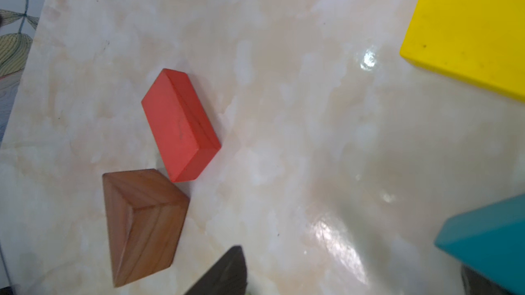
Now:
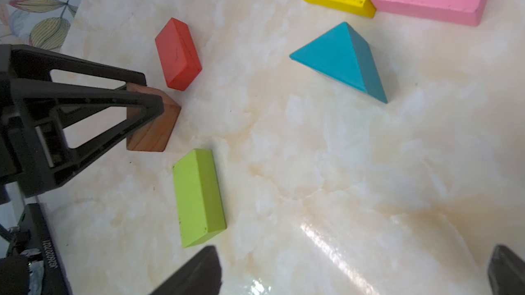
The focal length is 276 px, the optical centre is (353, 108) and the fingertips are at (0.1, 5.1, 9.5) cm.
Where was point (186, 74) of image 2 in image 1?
[197, 159]
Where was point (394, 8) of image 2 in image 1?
out of view
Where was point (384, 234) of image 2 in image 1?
out of view
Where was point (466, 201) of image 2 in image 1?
out of view
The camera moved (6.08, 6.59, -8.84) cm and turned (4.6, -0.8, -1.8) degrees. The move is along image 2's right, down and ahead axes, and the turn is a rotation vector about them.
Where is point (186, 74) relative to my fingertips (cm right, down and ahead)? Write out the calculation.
Match in image 1: (197, 159)
Lens distortion: small
Without the rotation = (197, 159) rotated by (-4.6, 0.8, 1.8) degrees = (197, 177)
Parallax in y = 177 - 74 = 103 px
Pixels from centre = 177 - 108 = 69 px
Depth = (focal length · move down - pixels from centre · move ahead) / parallax = (276 · 6.59 - 69 · (-8.84)) / 103 = (1818.84 - (-609.96)) / 103 = 2428.8 / 103 = 23.6 cm
Right of the camera = (x - centre x) · depth / focal length = (186 - 353) · 23.6 / 276 = -14.3 cm
Down from the camera = (y - centre y) · depth / focal length = (74 - 108) · 23.6 / 276 = -2.9 cm
From the fingertips = (right, down, depth) - fingertips = (-14.3, -2.9, 23.6) - (0.1, 5.1, 9.5) = (-14.4, -8.0, 14.1) cm
Is that point where the fingertips would close? no
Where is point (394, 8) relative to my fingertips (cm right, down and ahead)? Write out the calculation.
Match in image 1: out of view, so can't triangulate
Depth ≈ 15.9 cm
Right of the camera ≈ 2.4 cm
Down from the camera ≈ -5.4 cm
From the fingertips = (right, down, depth) - fingertips = (2.4, -5.4, 15.9) - (0.1, 5.1, 9.5) = (2.3, -10.5, 6.4) cm
Is that point where the fingertips would close? no
